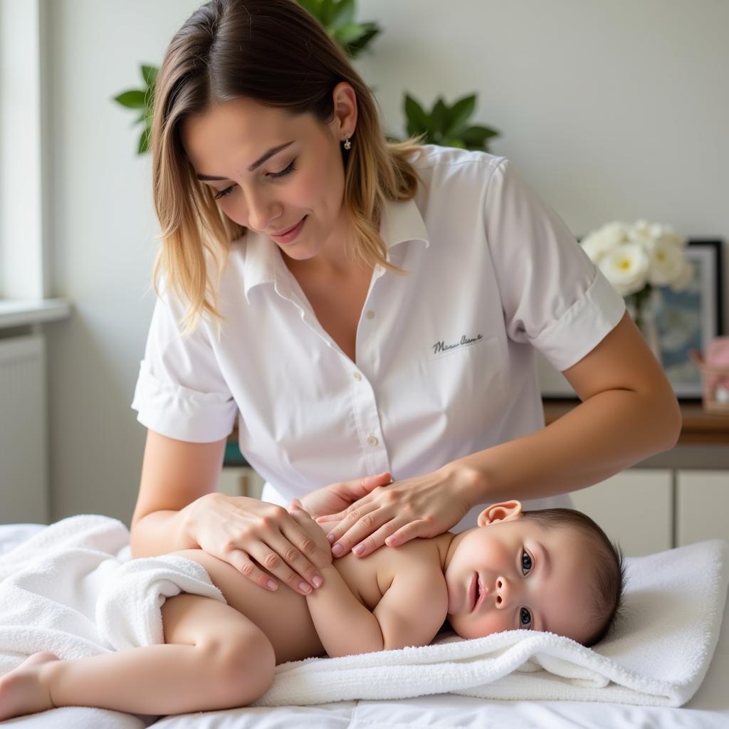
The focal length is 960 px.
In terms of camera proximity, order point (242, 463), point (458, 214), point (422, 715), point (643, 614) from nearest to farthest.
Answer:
point (422, 715) < point (643, 614) < point (458, 214) < point (242, 463)

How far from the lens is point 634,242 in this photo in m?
3.07

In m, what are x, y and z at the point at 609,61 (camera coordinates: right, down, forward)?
(0.85, -1.05, 3.31)

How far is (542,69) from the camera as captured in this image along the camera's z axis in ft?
11.0

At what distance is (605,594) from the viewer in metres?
1.34

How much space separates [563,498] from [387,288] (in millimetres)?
537

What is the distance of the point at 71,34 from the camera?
138 inches

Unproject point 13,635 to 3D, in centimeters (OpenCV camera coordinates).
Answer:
(-44, 34, 119)

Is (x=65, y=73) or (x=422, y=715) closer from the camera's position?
(x=422, y=715)

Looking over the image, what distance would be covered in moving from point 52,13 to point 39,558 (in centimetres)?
263

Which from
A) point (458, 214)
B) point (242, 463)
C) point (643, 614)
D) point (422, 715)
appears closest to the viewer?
point (422, 715)

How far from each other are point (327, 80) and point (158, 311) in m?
0.51

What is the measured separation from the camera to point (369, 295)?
5.50 ft

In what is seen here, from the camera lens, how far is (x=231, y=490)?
309cm

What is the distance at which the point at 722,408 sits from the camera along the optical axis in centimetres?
306

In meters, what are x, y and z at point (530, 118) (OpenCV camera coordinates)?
(0.58, -0.86, 3.37)

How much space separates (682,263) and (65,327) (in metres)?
2.22

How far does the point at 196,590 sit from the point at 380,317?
0.63m

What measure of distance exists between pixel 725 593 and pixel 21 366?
8.33ft

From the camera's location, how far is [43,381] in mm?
3455

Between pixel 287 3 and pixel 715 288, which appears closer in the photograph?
pixel 287 3

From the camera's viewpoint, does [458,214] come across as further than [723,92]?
No

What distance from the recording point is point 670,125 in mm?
3318
